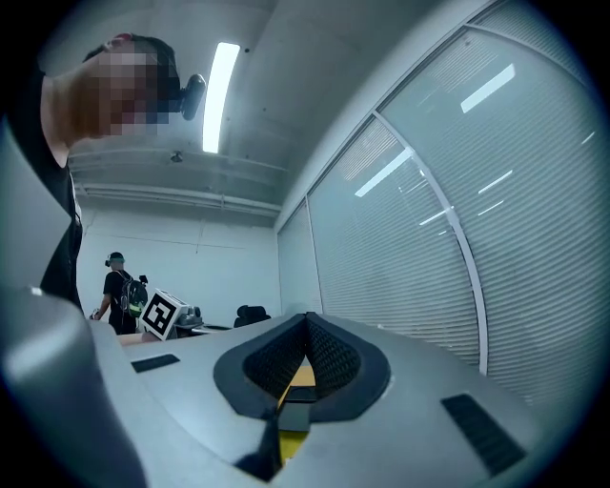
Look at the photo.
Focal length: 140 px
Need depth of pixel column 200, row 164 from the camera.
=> Pixel column 200, row 164 has a depth from the camera of 2.00 meters.
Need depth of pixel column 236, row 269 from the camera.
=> Pixel column 236, row 269 has a depth from the camera of 2.13 meters.
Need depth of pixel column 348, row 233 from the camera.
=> Pixel column 348, row 233 has a depth from the camera of 1.04 meters.
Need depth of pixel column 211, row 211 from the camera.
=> Pixel column 211, row 211 has a depth from the camera of 2.34 meters.
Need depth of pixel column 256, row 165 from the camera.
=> Pixel column 256, row 165 has a depth from the camera of 2.31 meters.
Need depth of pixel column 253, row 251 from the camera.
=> Pixel column 253, row 251 has a depth from the camera of 2.36 meters.
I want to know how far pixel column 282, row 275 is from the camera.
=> From the lens, pixel column 282, row 275 is about 2.11 meters away.
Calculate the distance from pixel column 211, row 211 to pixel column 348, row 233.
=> From pixel column 211, row 211 to pixel column 348, row 233 it is 2.48 meters.
